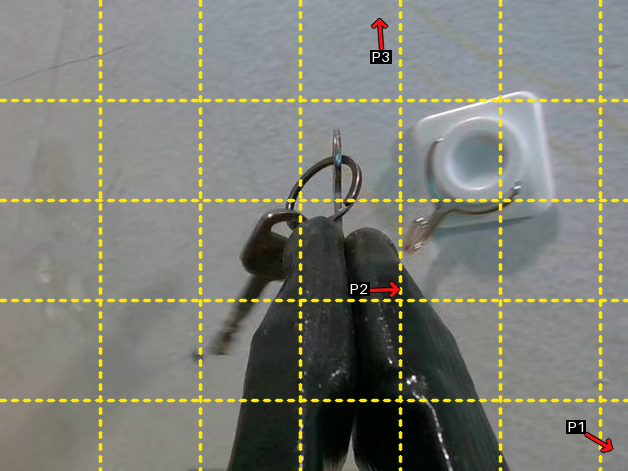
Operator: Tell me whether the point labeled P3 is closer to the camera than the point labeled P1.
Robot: No
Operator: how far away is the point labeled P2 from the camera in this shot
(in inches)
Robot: 2.7
